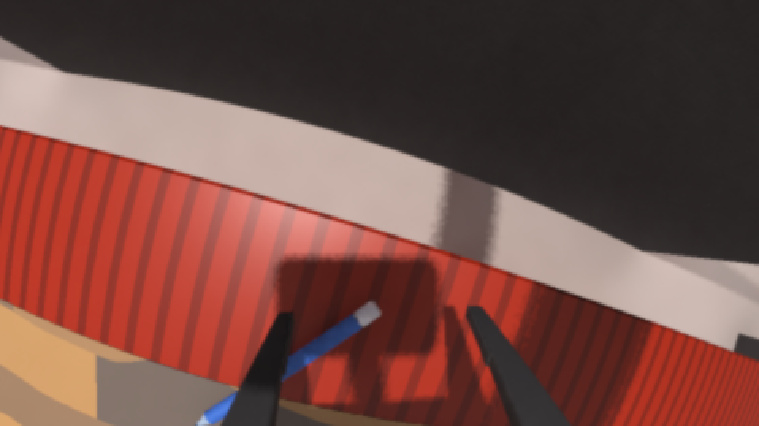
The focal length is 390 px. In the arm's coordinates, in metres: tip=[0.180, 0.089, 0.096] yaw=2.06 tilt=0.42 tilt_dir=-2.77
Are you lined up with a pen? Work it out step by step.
Pen: at (306, 353)
Where the gripper would land: (369, 292)
Offset right in the image ~ -0.029 m
Offset up in the image ~ -0.025 m
Image right, in the arm's axes = (cos(yaw), sin(yaw)) = (cos(2.06), sin(2.06)) = (-0.470, 0.883)
Image up, in the arm's axes = (-sin(yaw), cos(yaw)) = (-0.883, -0.470)
Move = offset right * image right + offset up * image up = -0.029 * (-0.470, 0.883) + (-0.025) * (-0.883, -0.470) = (0.036, -0.014) m
Target = tip + move = (0.180, 0.089) + (0.036, -0.014) = (0.216, 0.075) m
Distance to move = sqrt(0.036**2 + (-0.014)**2) = 0.039 m
Lined up (within 0.02 m)? 0.039 >= 0.02, so no
